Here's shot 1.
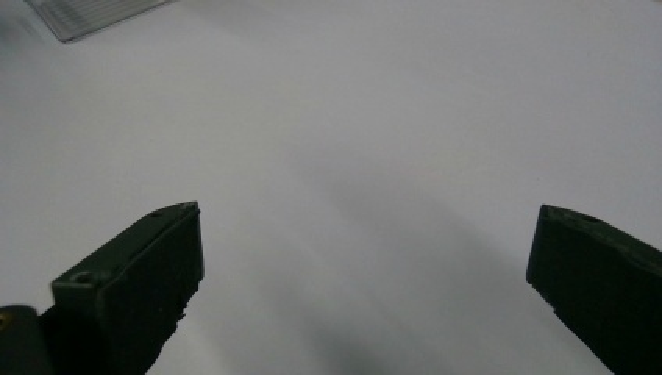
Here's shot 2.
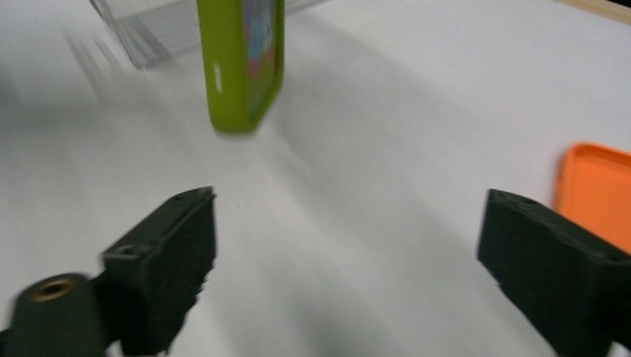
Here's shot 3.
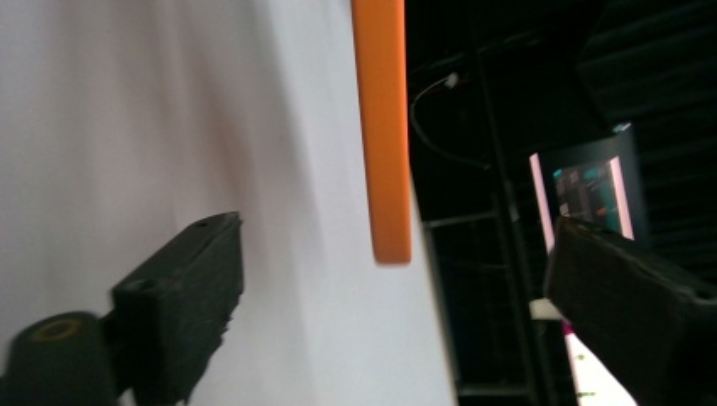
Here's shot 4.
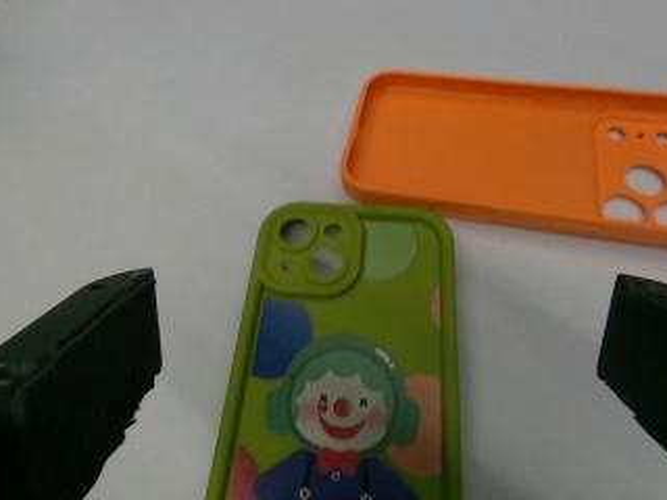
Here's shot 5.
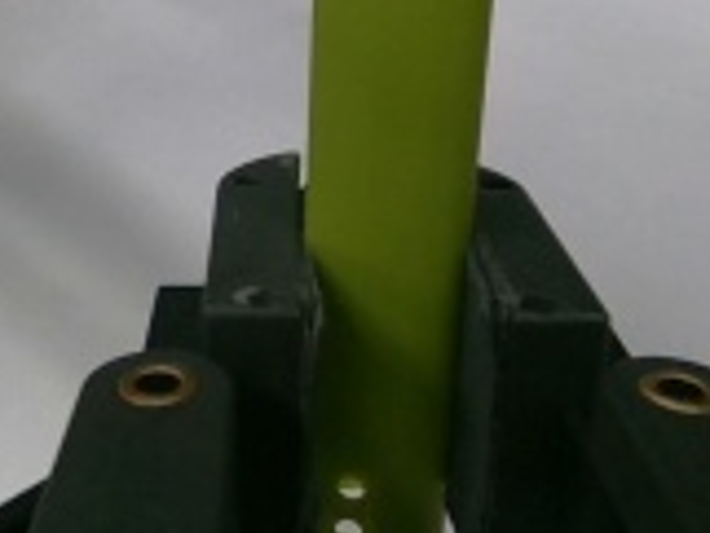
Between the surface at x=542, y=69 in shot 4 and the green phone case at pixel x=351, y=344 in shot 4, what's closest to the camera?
green phone case at pixel x=351, y=344 in shot 4

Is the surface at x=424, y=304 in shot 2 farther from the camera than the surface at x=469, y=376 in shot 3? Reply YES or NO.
NO

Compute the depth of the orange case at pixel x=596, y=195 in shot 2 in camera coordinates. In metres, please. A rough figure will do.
0.18

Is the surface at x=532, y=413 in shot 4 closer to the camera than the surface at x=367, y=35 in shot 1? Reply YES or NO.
YES

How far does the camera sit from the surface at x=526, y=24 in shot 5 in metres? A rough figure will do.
0.27

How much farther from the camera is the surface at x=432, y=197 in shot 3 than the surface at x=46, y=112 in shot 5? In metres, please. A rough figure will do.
1.41

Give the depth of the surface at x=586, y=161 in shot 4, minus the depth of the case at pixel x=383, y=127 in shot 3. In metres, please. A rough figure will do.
0.10

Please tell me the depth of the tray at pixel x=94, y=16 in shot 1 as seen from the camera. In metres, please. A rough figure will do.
0.31

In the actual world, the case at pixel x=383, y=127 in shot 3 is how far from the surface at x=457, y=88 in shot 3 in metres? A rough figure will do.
1.52

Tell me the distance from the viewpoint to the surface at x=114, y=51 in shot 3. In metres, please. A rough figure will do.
0.12

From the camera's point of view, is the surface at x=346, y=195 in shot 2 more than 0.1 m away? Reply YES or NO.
YES

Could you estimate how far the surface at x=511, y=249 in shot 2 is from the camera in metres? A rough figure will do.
0.08

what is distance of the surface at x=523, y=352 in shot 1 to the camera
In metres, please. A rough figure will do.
0.13

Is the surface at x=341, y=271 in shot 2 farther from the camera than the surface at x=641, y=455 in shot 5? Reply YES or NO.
YES

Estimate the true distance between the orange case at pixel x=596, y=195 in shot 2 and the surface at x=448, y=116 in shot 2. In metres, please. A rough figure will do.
0.09

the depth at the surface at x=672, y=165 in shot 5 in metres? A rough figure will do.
0.23

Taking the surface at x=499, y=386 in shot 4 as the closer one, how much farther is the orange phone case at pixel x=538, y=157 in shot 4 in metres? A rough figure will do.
0.04

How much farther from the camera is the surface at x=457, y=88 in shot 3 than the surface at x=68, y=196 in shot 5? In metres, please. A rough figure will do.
1.24

